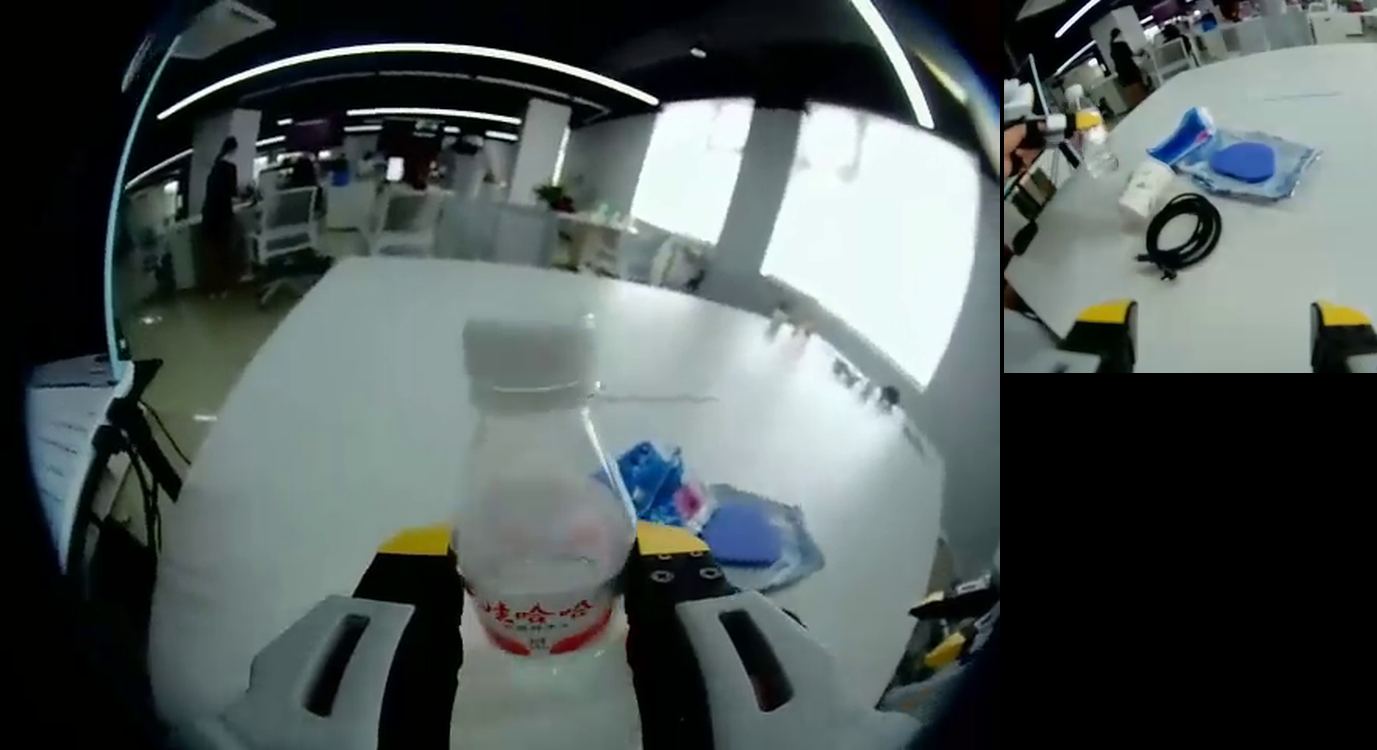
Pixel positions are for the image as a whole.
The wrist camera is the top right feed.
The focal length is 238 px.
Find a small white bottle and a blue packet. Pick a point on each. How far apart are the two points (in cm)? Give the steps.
Small white bottle: at (1146, 186), depth ≈ 31.6 cm
Blue packet: at (1244, 162), depth ≈ 34.1 cm
Offset across the image ≈ 14.1 cm
Depth offset = 34.1 − 31.6 = 2.5 cm
Distance = √(offset across the image² + depth offset²) = √(14.1² + 2.5²) = 14.3 cm
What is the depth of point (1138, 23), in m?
4.264
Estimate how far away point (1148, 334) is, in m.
0.210
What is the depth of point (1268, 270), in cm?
22.3
